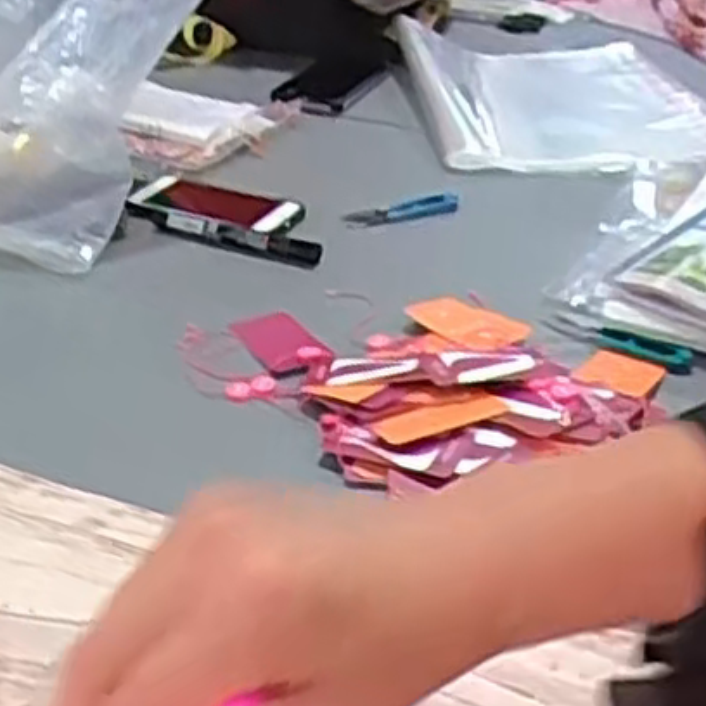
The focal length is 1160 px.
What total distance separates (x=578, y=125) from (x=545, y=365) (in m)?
0.55

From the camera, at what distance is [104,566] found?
0.55 meters

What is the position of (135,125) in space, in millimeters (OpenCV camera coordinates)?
(-191, -200, 1020)

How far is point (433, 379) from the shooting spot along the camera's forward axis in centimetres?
69.0

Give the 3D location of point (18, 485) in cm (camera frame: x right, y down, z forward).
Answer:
(-17.8, 7.0, 61.5)

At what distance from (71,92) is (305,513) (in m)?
0.63

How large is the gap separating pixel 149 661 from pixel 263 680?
0.092ft

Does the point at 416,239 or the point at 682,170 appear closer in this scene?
the point at 416,239

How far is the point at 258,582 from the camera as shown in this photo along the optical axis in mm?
286

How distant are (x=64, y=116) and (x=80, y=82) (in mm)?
29

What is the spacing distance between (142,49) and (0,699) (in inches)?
23.18

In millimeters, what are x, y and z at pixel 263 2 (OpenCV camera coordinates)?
(-94, -369, 1225)

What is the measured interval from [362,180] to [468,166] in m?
0.10

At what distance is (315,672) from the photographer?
0.29 metres

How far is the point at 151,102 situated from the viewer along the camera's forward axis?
1.05 metres

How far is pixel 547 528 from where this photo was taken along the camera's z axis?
1.112 ft

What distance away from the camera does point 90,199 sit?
0.89 m

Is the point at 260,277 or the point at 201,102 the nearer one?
the point at 260,277

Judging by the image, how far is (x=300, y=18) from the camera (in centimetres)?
123.9

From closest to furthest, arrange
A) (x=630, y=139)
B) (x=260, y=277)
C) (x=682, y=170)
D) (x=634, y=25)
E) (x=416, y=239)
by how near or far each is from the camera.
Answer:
(x=260, y=277), (x=416, y=239), (x=682, y=170), (x=630, y=139), (x=634, y=25)

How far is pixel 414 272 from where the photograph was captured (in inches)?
38.21

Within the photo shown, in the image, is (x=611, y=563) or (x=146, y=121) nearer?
(x=611, y=563)

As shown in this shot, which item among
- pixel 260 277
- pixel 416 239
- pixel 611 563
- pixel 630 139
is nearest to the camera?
pixel 611 563
